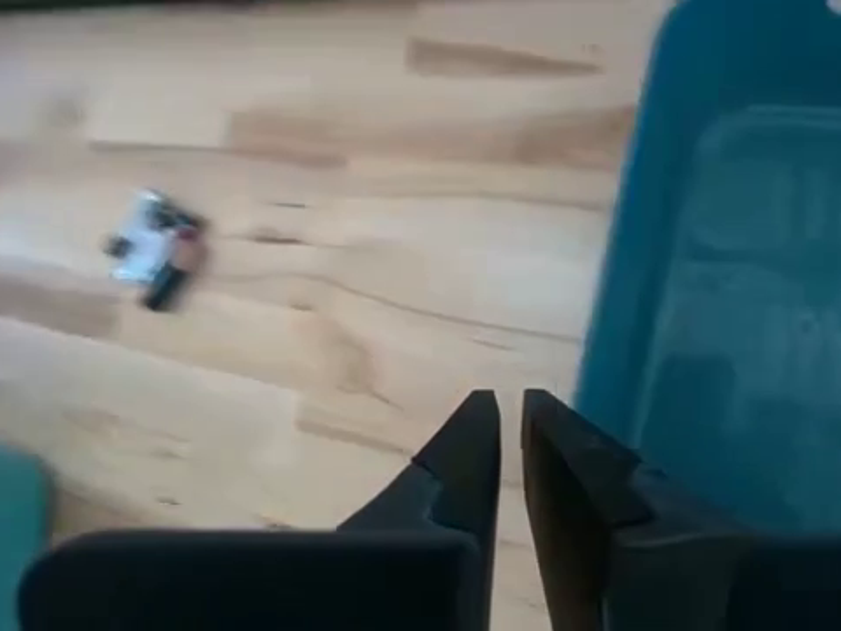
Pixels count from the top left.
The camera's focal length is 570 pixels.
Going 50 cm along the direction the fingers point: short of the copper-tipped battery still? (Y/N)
N
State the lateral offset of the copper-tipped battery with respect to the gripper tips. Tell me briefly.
17.1 cm left or so.
